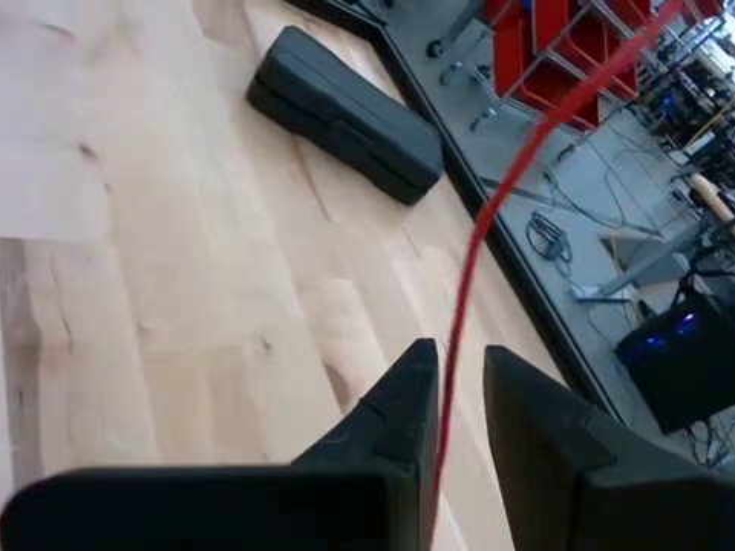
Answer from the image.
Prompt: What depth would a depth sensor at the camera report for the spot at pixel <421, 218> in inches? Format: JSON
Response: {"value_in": 16.4}

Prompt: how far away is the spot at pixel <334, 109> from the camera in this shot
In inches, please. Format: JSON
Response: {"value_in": 14.4}

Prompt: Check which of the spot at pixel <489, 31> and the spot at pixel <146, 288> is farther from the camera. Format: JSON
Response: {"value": "spot at pixel <489, 31>"}

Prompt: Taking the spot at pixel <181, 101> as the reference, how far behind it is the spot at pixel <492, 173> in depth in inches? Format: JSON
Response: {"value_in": 90.9}

